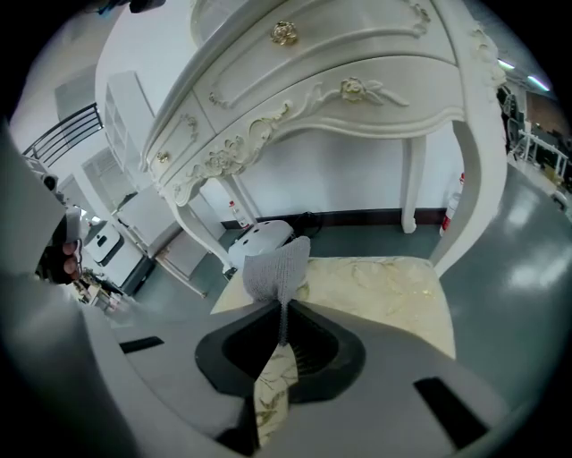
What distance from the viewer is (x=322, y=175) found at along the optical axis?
0.616 m

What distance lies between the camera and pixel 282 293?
103 mm

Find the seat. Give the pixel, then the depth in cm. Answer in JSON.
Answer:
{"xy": [384, 286], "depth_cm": 9.1}

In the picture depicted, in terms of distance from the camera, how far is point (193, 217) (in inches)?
21.77

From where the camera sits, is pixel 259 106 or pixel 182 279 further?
pixel 182 279

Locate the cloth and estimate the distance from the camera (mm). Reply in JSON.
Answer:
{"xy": [278, 266], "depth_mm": 119}

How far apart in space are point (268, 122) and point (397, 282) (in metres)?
0.246

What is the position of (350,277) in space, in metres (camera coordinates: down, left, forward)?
(0.042, -0.059, 0.110)

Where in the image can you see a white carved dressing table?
(340, 80)

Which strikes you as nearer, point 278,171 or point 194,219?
point 194,219

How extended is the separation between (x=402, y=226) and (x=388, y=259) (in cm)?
63.8

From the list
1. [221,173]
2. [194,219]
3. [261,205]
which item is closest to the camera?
[221,173]

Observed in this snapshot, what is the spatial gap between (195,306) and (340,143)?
123.3 centimetres

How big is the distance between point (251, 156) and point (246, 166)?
32mm

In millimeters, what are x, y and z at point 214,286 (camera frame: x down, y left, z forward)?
(359, 462, 777)

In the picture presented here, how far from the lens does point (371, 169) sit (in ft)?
1.641

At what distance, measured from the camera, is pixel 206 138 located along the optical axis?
0.225 metres

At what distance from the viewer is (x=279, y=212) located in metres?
0.893

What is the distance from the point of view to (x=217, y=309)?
0.140 meters

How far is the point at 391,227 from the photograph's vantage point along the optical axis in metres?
0.590
